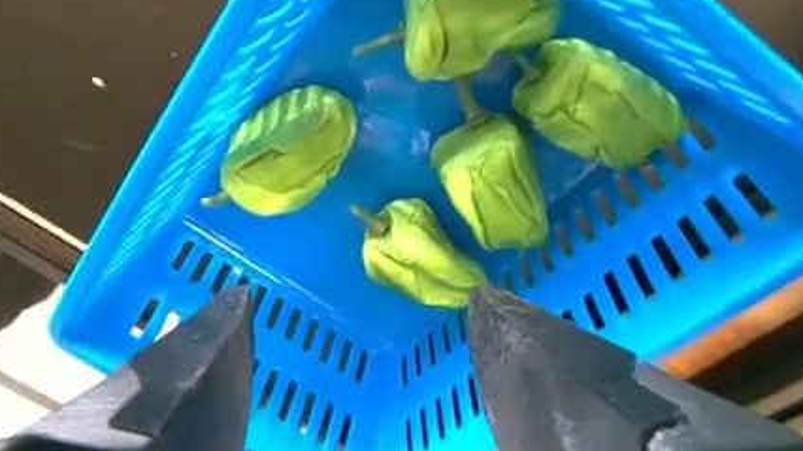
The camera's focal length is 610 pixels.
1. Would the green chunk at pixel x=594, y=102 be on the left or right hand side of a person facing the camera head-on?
Left
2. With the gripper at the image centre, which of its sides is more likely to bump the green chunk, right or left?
Right
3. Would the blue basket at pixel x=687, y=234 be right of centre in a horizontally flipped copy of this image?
No
